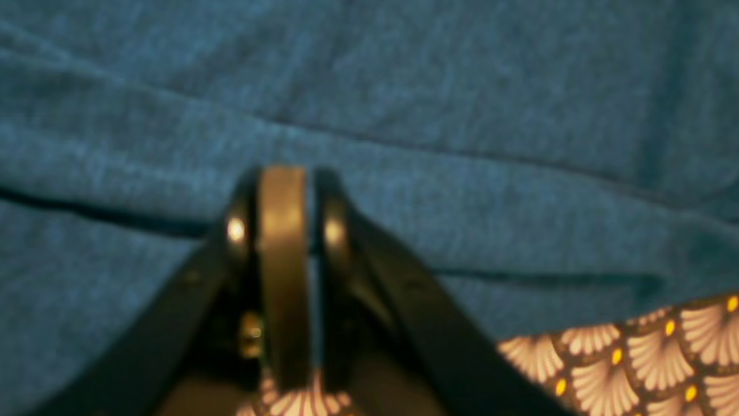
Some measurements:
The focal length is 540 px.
Is it the surface at 271,245 or the surface at 574,66 that's closer to the camera? The surface at 271,245
Which is farther out, the surface at 463,368 or the blue fabric near 364,18? The blue fabric near 364,18
Please tell me the depth of the surface at 586,407 as seen from the camera. ~21.0 centimeters
What's the camera's distance to the surface at 100,304? ~14.4 centimeters
